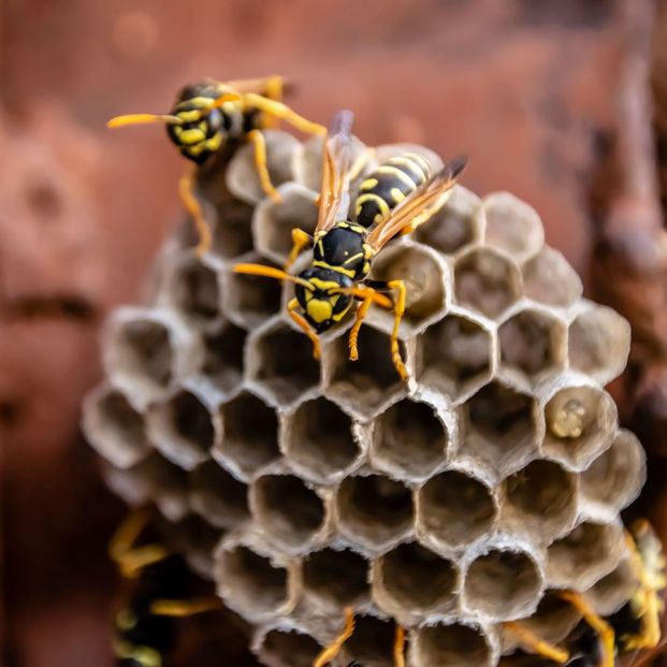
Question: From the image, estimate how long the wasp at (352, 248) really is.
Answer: about 0.6in

